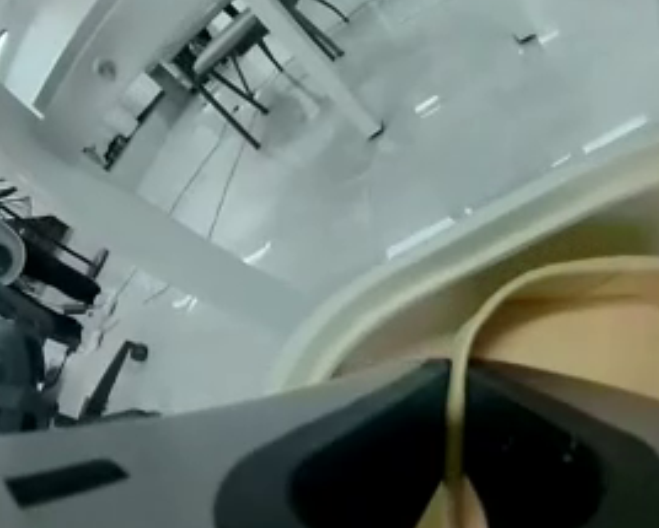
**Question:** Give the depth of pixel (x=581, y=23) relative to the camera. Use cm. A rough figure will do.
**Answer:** 65 cm

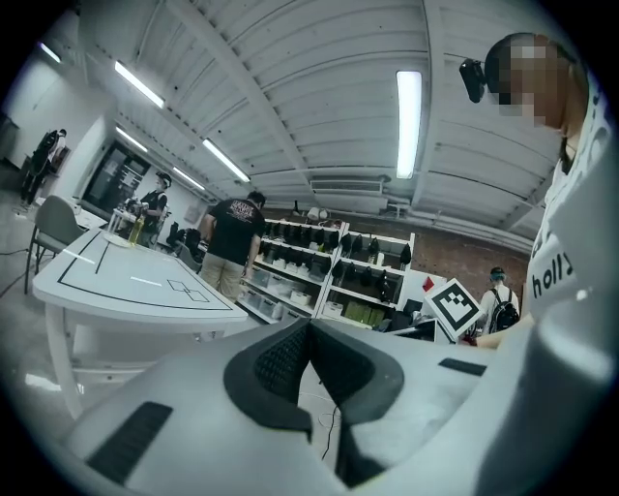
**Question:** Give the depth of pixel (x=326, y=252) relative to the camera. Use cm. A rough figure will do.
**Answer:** 248 cm

